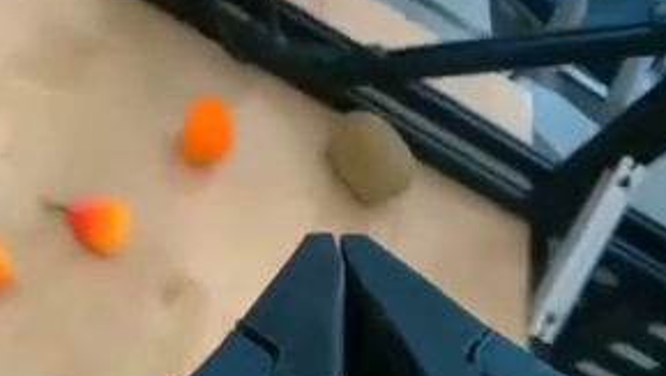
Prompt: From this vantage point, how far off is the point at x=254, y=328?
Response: 7.6 centimetres

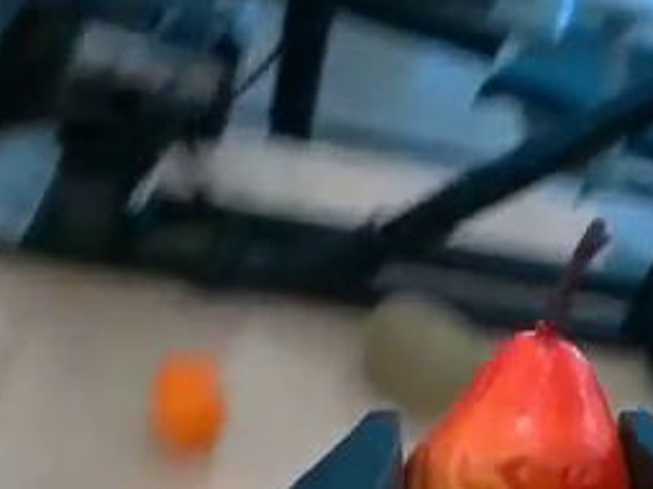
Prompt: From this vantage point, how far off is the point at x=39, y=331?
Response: 46.8 centimetres

